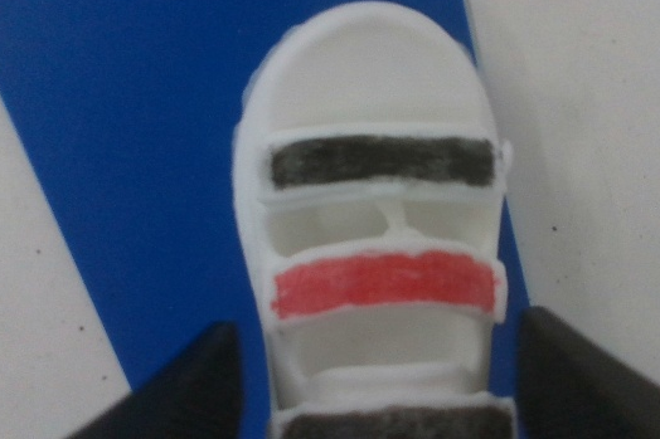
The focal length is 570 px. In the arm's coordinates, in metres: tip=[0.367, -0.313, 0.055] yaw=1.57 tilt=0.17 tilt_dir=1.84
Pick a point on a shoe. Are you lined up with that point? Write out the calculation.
Shoe: pixel (374, 238)
Where the gripper would land: (386, 361)
Offset right in the image: about -0.001 m
Offset up in the image: about 0.028 m
Image right, in the arm's axes = (cos(yaw), sin(yaw)) = (cos(1.57), sin(1.57)) = (0.001, 1.000)
Image up, in the arm's axes = (-sin(yaw), cos(yaw)) = (-1.000, 0.001)
Move = offset right * image right + offset up * image up = -0.001 * (0.001, 1.000) + 0.028 * (-1.000, 0.001) = (-0.028, -0.001) m
Goal = tip + move = (0.367, -0.313) + (-0.028, -0.001) = (0.339, -0.314) m
Distance to move = sqrt((-0.028)^2 + (-0.001)^2) = 0.028 m
Lined up (within 0.02 m)? 0.028 >= 0.02, so no
